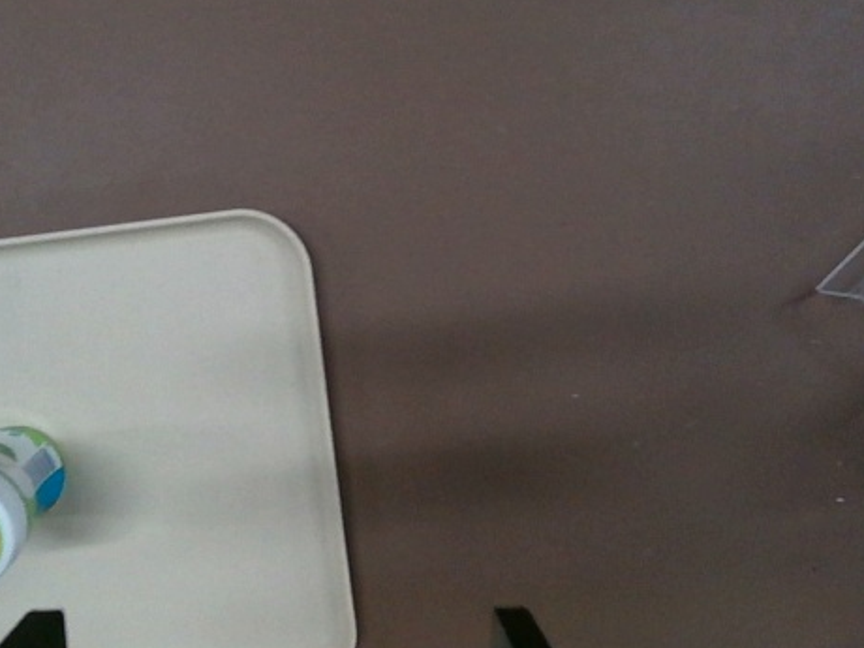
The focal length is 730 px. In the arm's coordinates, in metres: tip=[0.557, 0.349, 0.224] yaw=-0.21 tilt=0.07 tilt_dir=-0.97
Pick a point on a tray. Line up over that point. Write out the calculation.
Tray: pixel (188, 384)
Spot straight below the gripper: (287, 389)
Gap right in the picture: about -0.051 m
Gap up in the picture: about 0.004 m
Picture right, in the arm's axes = (cos(yaw), sin(yaw)) = (cos(-0.21), sin(-0.21)) = (0.978, -0.208)
Picture up, in the arm's axes = (-sin(yaw), cos(yaw)) = (0.208, 0.978)
Move = gap right * picture right + gap up * picture up = -0.051 * (0.978, -0.208) + 0.004 * (0.208, 0.978) = (-0.049, 0.015) m
New position = tip + move = (0.557, 0.349) + (-0.049, 0.015) = (0.508, 0.364) m
Length of the move = sqrt((-0.049)^2 + 0.015^2) = 0.051 m
Lined up already (within 0.02 m)? 0.051 >= 0.02, so no
